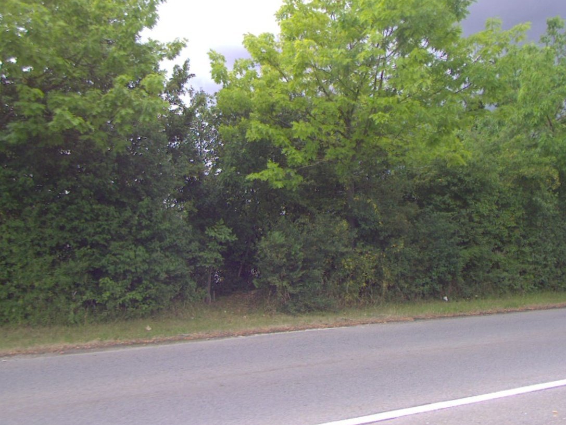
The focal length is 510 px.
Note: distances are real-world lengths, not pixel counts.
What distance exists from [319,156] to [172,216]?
486 centimetres

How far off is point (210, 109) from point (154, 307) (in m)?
6.89

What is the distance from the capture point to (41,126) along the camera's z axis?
820 centimetres

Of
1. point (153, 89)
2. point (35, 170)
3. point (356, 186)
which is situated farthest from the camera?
point (356, 186)

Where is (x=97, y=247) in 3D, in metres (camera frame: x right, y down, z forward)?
(-3.54, 0.65, 9.38)

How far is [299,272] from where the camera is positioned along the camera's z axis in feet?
38.9

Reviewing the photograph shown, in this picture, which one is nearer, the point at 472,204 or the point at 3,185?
the point at 3,185

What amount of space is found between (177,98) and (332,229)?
15.3 feet

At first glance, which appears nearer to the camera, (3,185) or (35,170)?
(3,185)

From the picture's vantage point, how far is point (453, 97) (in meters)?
10.7

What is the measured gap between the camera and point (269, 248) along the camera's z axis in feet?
37.7

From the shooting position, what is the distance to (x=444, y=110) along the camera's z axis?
417 inches

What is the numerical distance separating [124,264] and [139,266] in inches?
15.8

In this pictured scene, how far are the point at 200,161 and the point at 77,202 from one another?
3.93m

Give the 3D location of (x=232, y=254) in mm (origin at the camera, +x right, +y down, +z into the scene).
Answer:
(-1431, 1112, 14246)

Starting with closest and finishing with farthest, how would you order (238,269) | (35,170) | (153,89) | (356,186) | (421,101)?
(153,89) < (35,170) < (421,101) < (356,186) < (238,269)

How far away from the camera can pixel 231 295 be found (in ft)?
39.8

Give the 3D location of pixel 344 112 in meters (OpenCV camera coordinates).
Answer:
(1.53, -2.45, 13.54)

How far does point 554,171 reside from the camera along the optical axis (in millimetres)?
18037

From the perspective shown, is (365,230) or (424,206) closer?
(365,230)

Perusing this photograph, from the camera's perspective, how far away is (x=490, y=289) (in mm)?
15240

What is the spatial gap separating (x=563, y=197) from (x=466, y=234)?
443 cm

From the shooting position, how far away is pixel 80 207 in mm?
9061
